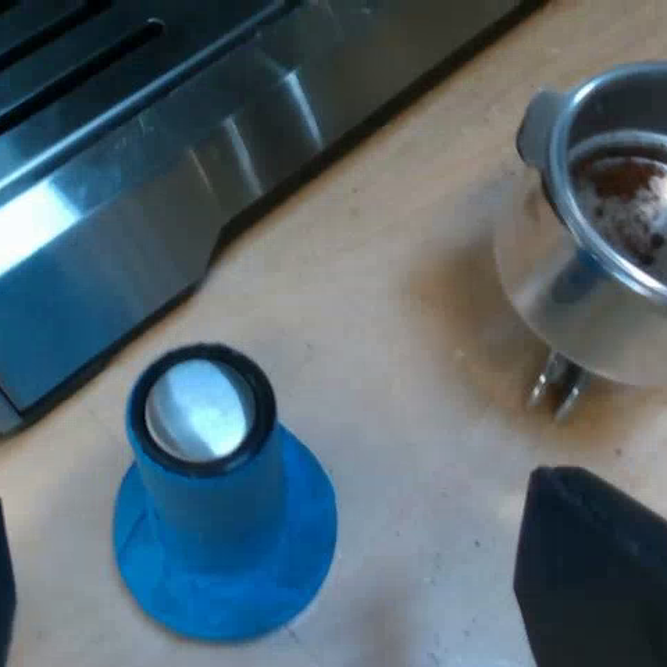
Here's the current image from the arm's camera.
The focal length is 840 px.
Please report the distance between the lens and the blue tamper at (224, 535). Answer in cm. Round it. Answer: roughly 15 centimetres
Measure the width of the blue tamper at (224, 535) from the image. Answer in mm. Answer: roughly 47 millimetres
